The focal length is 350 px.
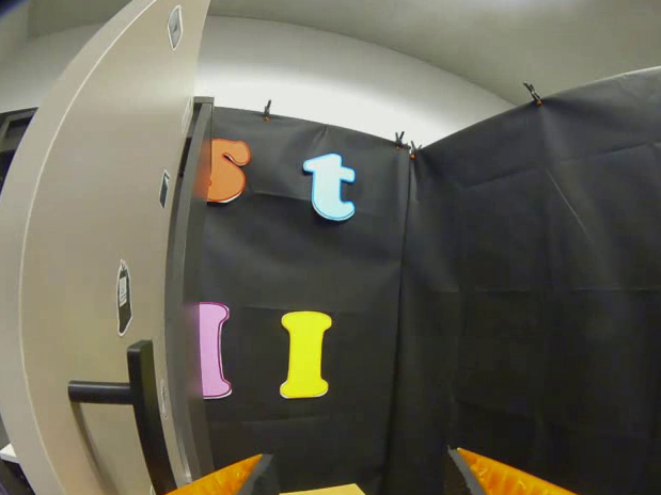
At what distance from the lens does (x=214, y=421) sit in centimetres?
77.9

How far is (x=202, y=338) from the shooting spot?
2.694 feet

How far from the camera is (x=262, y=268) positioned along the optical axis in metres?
0.919

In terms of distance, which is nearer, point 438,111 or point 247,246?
point 247,246

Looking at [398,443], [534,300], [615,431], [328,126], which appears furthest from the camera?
[328,126]

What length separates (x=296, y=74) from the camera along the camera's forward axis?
3.923 feet

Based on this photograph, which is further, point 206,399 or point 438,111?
point 438,111

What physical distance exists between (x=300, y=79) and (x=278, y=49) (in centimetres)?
24.0

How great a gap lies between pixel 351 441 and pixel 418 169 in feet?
3.389

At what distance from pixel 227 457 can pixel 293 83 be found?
1433 mm

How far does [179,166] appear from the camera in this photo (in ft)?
1.282

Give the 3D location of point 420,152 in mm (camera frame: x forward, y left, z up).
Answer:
(1115, -299, 382)

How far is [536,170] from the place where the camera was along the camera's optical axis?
2.147ft

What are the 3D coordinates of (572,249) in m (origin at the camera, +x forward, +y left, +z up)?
(0.544, -0.463, 0.016)

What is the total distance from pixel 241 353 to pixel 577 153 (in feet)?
3.196

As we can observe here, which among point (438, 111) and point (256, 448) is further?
point (438, 111)

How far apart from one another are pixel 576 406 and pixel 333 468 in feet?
2.529

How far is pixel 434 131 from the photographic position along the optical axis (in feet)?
4.391

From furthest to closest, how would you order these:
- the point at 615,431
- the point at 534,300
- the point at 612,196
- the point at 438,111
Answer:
the point at 438,111 → the point at 534,300 → the point at 612,196 → the point at 615,431

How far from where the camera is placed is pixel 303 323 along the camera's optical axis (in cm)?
92.9

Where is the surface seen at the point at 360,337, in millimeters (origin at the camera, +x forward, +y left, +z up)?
(976, -88, -302)

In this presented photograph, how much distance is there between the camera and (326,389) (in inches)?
35.81

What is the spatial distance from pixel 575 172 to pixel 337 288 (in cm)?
71.4
